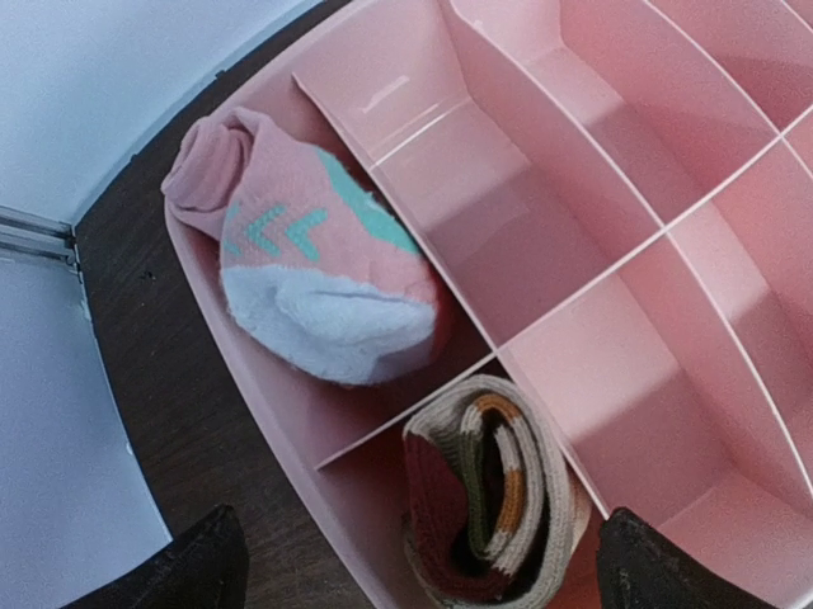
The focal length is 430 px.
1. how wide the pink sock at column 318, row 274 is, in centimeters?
5.3 cm
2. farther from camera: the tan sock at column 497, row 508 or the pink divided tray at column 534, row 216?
the pink divided tray
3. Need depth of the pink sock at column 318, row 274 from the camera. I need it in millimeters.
107 mm
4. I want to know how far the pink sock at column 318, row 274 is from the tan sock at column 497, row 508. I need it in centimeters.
7.3 cm
